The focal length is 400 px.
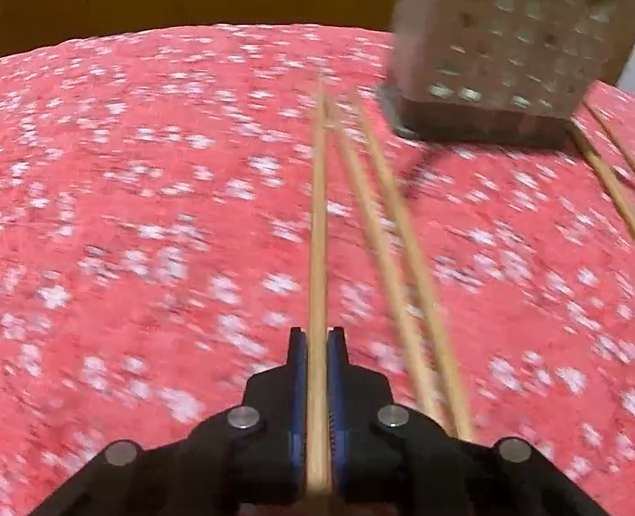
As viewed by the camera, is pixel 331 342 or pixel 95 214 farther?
pixel 95 214

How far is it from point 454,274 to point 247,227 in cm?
8.8

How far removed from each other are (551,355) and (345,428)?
0.354ft

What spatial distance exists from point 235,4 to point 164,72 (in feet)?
3.639

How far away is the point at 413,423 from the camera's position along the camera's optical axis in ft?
0.248

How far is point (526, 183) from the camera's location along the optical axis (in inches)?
7.81

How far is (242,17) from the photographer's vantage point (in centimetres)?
112.3

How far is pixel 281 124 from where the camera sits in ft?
0.679

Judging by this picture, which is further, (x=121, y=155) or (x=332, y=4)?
(x=332, y=4)

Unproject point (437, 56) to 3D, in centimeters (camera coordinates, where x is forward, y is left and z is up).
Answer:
(17.0, -6.0, 9.9)

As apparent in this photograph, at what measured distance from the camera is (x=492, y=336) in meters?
0.140

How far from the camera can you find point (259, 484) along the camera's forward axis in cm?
6.3

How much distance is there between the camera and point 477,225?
174 mm

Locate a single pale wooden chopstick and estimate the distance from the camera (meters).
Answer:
(318, 236), 0.153 meters

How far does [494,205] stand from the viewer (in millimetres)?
184

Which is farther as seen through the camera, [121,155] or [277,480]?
[121,155]

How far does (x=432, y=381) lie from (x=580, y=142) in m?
0.222

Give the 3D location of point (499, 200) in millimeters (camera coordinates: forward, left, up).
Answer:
(186, -93, 29)
